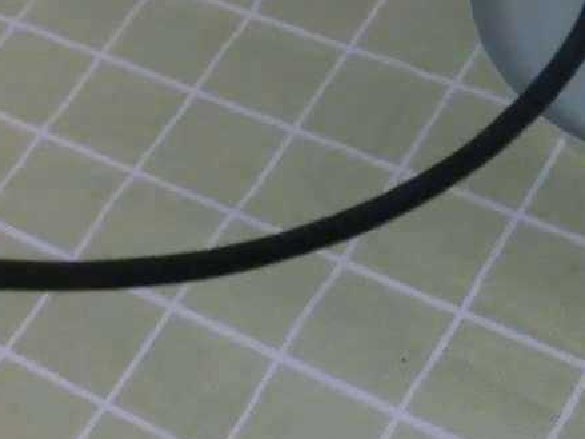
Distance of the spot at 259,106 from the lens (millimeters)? Somewhere near 462 mm.
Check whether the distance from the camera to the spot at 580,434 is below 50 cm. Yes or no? yes
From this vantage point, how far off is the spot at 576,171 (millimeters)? I'd say 398 mm.
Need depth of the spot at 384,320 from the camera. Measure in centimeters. That's 39.5 cm.
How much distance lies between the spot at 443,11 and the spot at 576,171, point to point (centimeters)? My estimate is 9.1 cm.
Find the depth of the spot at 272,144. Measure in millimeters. 450 mm from the camera.
